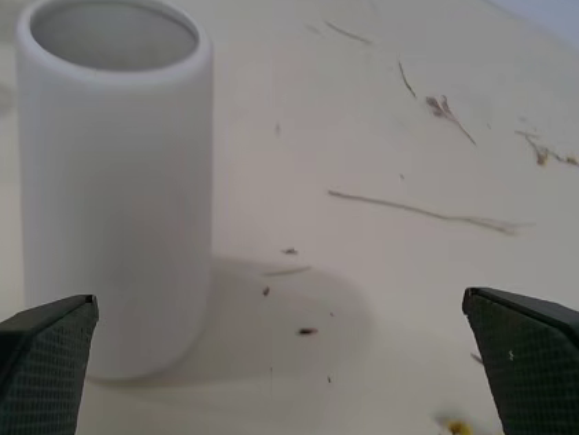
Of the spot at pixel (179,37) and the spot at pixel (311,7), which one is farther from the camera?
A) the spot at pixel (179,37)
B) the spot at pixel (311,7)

B)

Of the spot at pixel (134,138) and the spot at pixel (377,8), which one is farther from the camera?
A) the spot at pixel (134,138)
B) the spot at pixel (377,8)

B)

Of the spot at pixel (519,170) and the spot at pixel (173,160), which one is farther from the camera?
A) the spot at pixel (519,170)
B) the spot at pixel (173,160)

A)

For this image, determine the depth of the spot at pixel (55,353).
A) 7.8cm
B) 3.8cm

A)

